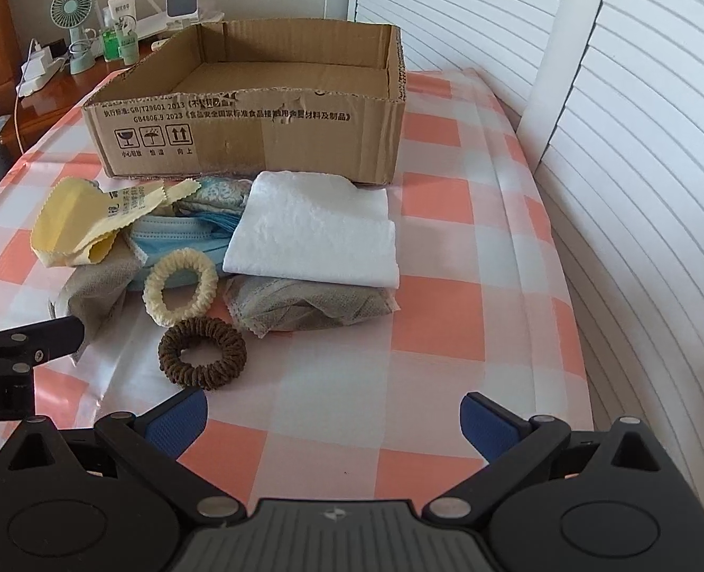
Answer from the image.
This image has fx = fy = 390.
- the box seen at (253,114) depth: 250 mm
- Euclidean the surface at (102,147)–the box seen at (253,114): 141 mm
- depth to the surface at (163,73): 347 mm
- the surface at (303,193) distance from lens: 253 mm
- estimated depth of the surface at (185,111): 246 mm
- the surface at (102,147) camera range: 267 mm
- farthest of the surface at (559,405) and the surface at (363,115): the surface at (363,115)
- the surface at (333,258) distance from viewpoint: 223 mm
